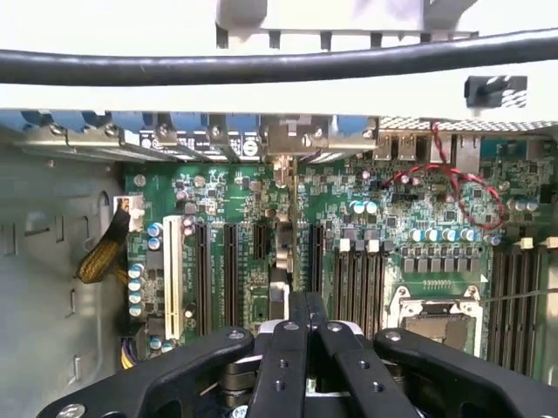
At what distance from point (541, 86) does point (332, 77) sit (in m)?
0.06

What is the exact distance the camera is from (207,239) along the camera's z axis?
24.2 cm

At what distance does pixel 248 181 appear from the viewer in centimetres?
24.6

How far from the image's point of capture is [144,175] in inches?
9.60

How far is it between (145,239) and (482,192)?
0.831 feet

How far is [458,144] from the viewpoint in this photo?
0.732 ft

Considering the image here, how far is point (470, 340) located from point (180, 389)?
25.6 cm

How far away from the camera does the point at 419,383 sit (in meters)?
0.10

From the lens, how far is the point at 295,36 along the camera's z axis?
0.849 ft

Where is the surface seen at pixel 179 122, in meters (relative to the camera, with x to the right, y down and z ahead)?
(-0.036, -0.033, 0.125)

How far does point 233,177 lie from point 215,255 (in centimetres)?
5.8

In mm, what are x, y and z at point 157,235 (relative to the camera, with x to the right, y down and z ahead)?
(-85, 16, 240)

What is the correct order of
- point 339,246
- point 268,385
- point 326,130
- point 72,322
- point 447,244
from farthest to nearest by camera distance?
point 447,244 → point 339,246 → point 72,322 → point 326,130 → point 268,385

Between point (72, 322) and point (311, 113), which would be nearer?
point (311, 113)

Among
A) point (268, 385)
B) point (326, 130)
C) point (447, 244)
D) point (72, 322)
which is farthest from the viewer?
point (447, 244)

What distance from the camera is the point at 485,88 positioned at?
9.9 cm

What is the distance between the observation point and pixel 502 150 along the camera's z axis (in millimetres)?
252

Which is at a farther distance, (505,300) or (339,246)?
(505,300)

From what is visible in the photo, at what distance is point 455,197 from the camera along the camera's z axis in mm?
257

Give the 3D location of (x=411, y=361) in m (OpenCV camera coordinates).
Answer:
(0.038, 0.043, 0.098)

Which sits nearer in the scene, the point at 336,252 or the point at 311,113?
the point at 311,113

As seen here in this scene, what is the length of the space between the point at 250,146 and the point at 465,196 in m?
0.17

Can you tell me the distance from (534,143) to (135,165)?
277mm
